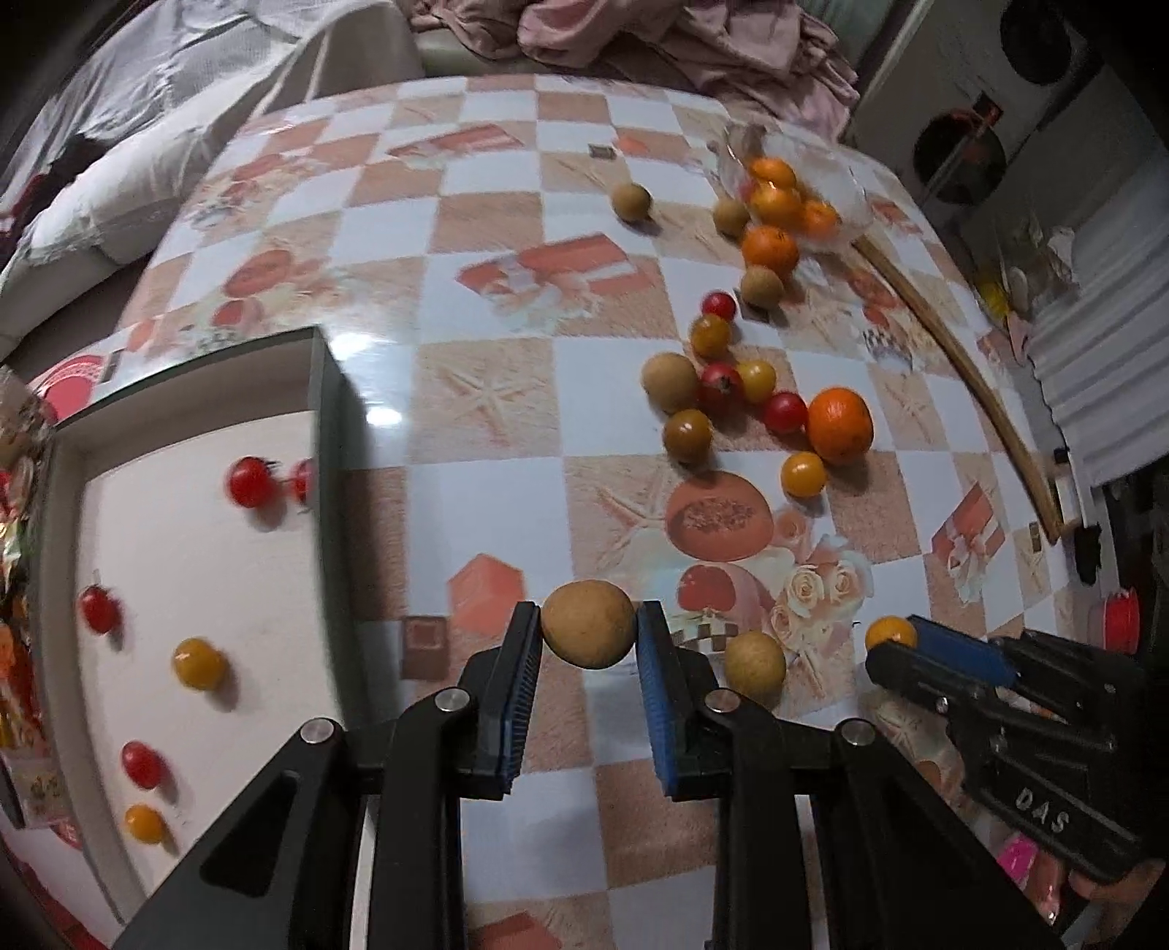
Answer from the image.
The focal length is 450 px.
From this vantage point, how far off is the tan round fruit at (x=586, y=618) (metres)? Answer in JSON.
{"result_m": 0.11}
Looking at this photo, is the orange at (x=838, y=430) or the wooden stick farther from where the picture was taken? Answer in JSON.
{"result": "wooden stick"}
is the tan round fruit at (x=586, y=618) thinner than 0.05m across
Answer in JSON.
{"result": true}
